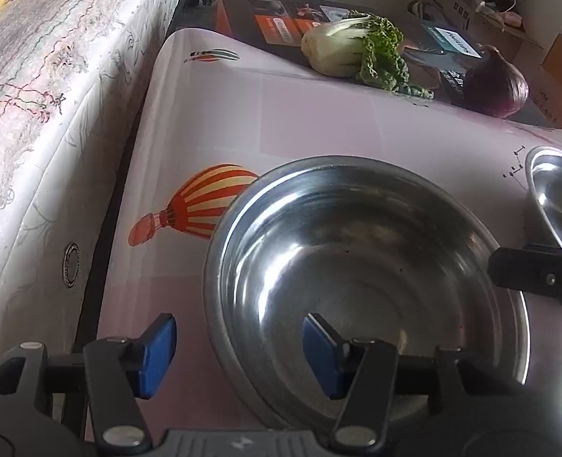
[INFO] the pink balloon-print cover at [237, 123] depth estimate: 0.29 metres
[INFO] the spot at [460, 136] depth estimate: 0.35 metres
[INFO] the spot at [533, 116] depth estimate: 0.55 metres
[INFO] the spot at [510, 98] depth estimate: 0.44 metres
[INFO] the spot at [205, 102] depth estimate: 0.31 metres
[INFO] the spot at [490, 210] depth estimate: 0.29 metres
